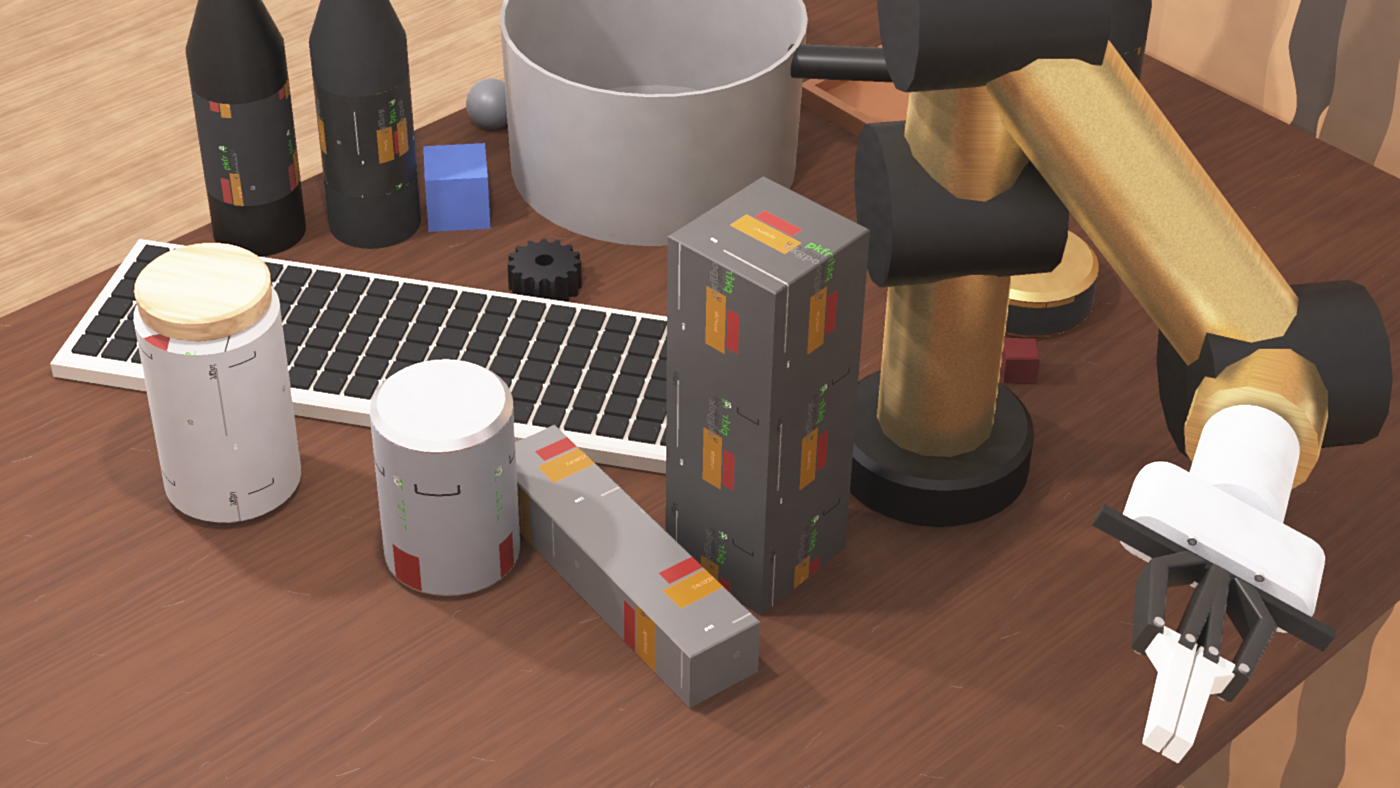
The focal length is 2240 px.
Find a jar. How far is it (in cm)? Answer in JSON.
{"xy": [217, 382], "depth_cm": 117.5}
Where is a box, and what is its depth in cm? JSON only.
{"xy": [632, 570], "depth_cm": 116.6}
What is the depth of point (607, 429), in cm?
128.6
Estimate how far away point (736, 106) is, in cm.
140.2
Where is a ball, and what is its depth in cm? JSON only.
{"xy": [488, 103], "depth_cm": 153.4}
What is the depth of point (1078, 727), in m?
1.137
